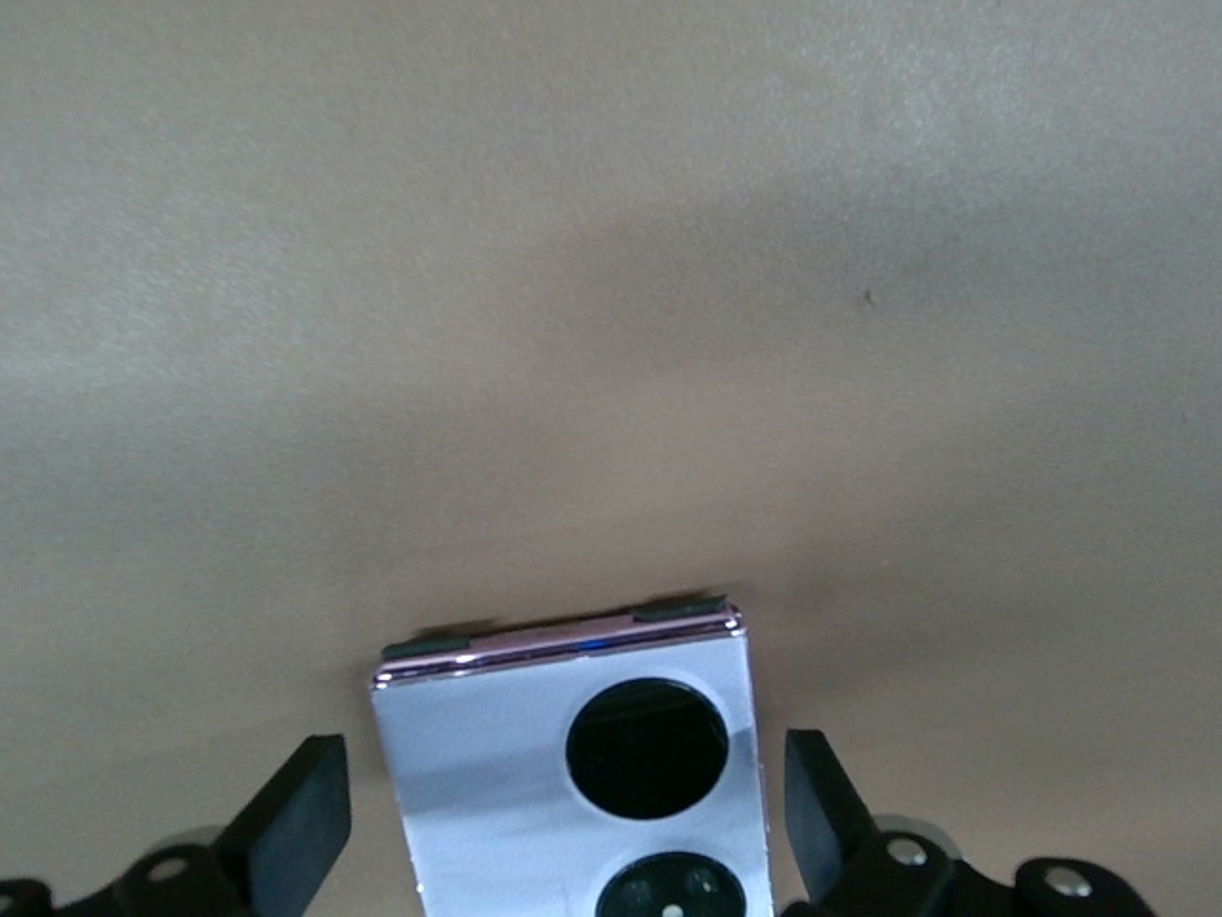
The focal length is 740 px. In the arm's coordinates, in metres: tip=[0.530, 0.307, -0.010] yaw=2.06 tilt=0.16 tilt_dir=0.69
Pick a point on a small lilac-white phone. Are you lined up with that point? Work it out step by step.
Small lilac-white phone: pixel (516, 765)
Where the gripper would land: (570, 746)
Error right in the image ≈ -0.010 m
Error up in the image ≈ 0.007 m (measured in the arm's xy plane; from this camera angle, the point appears below the landing spot)
Image right, in the arm's axes = (cos(yaw), sin(yaw)) = (cos(2.06), sin(2.06)) = (-0.470, 0.883)
Image up, in the arm's axes = (-sin(yaw), cos(yaw)) = (-0.883, -0.470)
Move = error right · image right + error up · image up = -0.010 · (-0.470, 0.883) + 0.007 · (-0.883, -0.470) = (-0.001, -0.012) m
Goal = tip + move = (0.530, 0.307) + (-0.001, -0.012) = (0.529, 0.295) m
Length of the move = √((-0.001)² + (-0.012)²) = 0.012 m
Lined up (within 0.02 m)? 0.012 < 0.02, so yes
